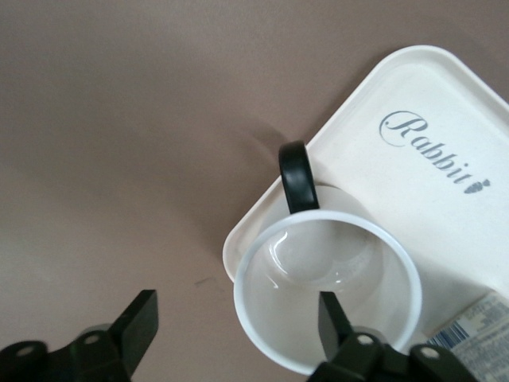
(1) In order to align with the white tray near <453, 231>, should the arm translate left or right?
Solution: It's right for the white tray near <453, 231>.
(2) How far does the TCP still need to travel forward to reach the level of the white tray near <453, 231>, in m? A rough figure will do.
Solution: Roughly 0.06 metres ahead of the tips.
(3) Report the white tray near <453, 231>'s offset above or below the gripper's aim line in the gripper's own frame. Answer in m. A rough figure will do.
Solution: Move 0.03 metres up.
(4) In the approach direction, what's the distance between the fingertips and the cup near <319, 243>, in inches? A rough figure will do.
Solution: I'd say 3 inches.
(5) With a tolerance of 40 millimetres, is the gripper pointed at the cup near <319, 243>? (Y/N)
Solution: N
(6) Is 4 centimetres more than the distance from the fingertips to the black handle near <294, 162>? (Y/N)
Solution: N
